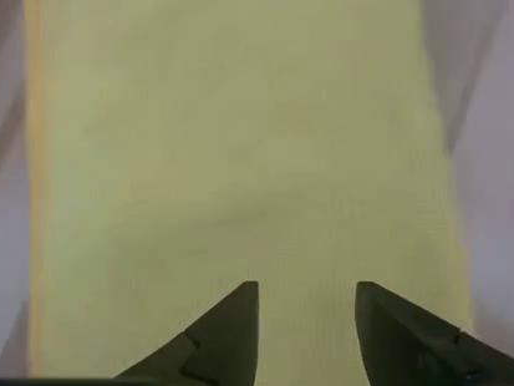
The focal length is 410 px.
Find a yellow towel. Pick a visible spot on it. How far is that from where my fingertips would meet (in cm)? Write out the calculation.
Where the fingertips would meet: at (308, 296), depth ≈ 10.9 cm
Yellow towel: at (238, 160), depth ≈ 15.2 cm
Forward = object depth - fingertip depth = 15.2 - 10.9 = 4.3 cm
Right of the fingertips ≈ -2.2 cm
Down from the fingertips ≈ -4.4 cm
Distance = sqrt(forward^2 + right^2 + down^2) = sqrt(4.3^2 + (-2.2)^2 + (-4.4)^2) = 6.5 cm
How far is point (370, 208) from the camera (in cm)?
14.3
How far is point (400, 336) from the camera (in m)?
0.077
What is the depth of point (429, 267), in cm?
13.8
